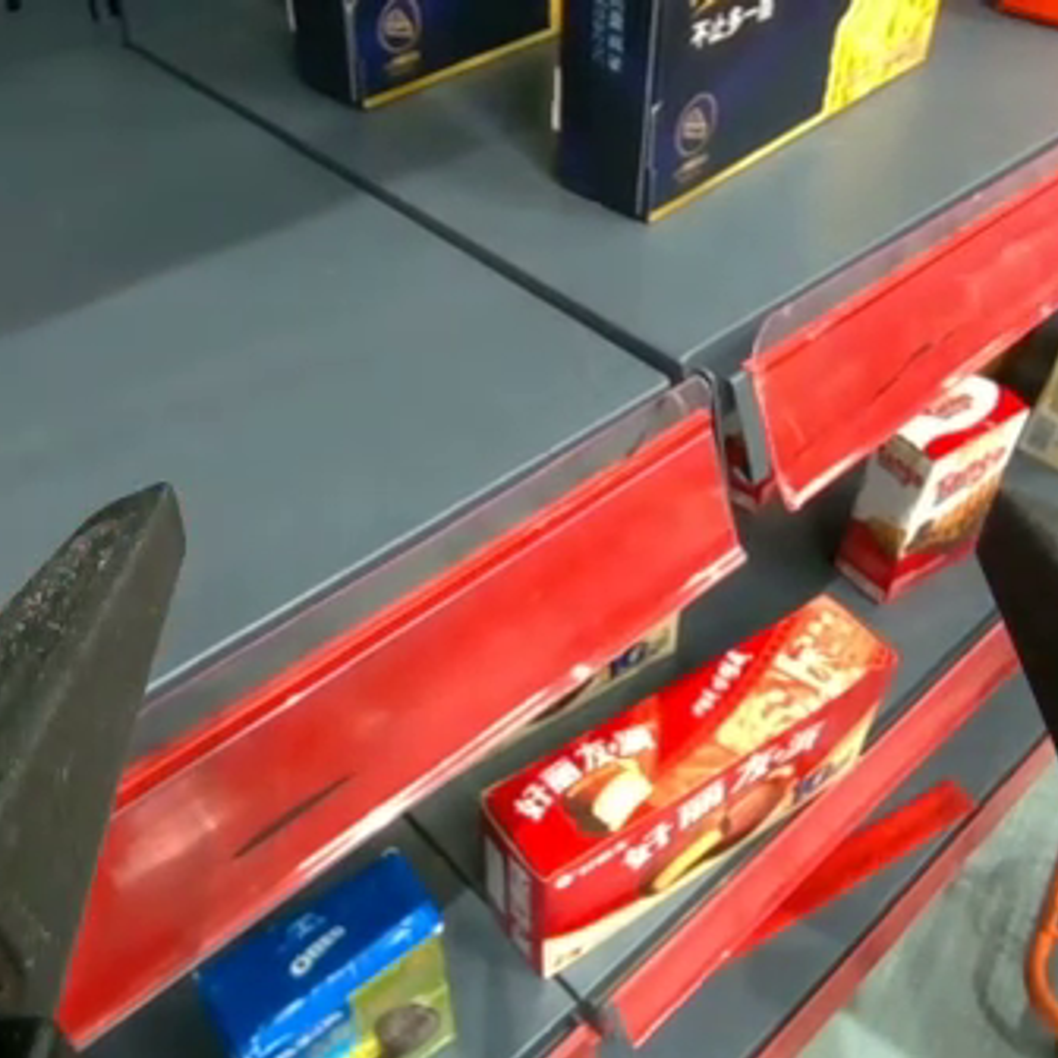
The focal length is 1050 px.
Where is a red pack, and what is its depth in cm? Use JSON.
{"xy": [615, 820], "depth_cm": 49.0}
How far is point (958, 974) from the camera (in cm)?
102.9
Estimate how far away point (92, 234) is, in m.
0.278
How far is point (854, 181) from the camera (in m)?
0.296
